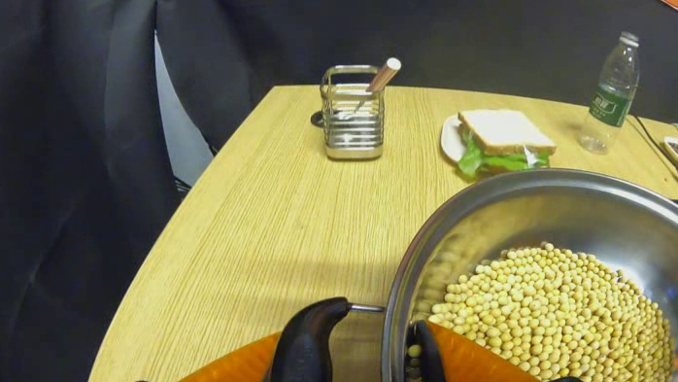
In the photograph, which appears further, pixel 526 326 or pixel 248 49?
pixel 248 49

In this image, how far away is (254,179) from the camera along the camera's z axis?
1.072ft

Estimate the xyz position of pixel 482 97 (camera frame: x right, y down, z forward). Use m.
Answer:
(0.243, -0.180, 0.468)

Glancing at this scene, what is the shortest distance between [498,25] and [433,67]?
152 mm

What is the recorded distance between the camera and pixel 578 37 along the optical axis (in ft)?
1.163

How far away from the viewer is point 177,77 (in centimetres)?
59.5

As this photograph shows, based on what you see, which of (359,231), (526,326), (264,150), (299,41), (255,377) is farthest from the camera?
(299,41)

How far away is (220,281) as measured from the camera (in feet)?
0.736

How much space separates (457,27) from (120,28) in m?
0.619

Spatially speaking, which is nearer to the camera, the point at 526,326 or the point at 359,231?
the point at 526,326

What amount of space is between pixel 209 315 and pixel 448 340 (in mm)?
168

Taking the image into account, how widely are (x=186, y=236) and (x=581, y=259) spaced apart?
0.347 metres

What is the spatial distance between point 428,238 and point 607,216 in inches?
6.91

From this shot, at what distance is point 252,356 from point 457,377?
0.263ft

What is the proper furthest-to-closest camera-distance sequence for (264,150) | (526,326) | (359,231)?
(264,150) > (359,231) > (526,326)

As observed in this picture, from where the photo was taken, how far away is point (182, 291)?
21.5 cm

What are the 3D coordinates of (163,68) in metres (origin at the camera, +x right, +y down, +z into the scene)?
(-0.406, -0.315, 0.582)

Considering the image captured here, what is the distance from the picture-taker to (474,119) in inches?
12.72

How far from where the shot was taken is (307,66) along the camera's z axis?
1.835ft

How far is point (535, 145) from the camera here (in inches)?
10.82

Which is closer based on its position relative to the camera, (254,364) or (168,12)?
(254,364)

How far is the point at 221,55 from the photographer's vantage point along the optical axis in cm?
55.1

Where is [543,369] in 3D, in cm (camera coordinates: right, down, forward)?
(12.1, 12.4, 12.7)
